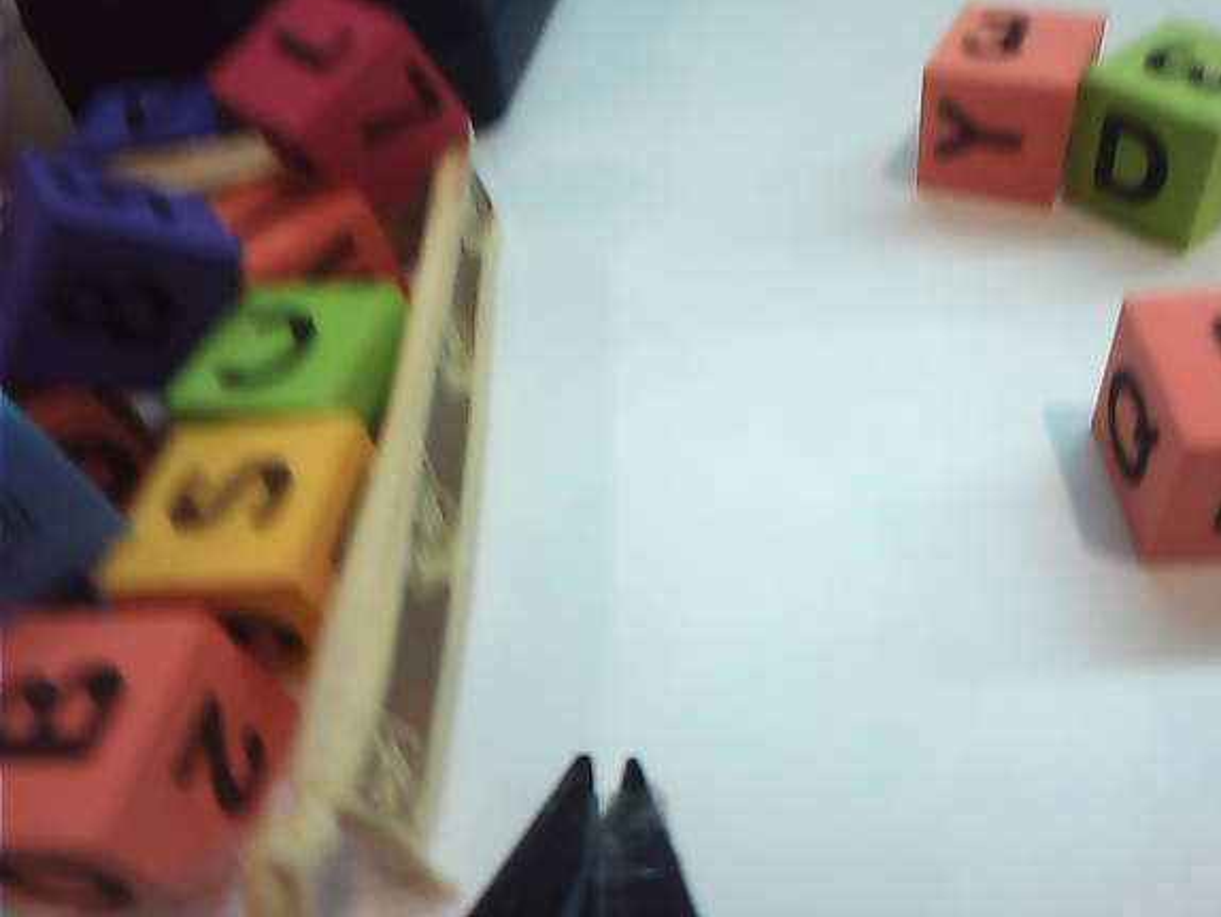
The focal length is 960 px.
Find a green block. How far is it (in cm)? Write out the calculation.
Pixel: (1183, 120)
Edge pixels: (1144, 231), (1211, 31)
Apparent size = √((1211 - 1144)² + (231 - 31)²) = 211 px
Physical size ≈ 6.8 cm
Depth = focal length × physical size / apparent size = 960 × 6.8 / 211 = 30.9 cm
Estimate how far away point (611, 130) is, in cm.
42.9
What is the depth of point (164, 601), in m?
0.223
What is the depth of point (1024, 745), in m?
0.221
